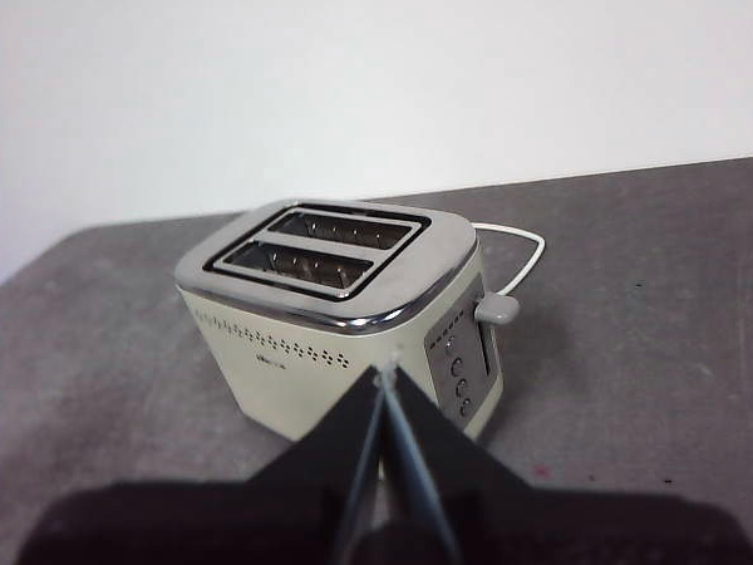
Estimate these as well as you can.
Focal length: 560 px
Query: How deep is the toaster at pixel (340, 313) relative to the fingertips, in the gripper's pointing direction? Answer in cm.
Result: Something like 22.1 cm.
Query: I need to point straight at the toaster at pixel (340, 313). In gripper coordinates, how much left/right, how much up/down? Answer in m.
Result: It's 0.035 m left and 0.091 m down.
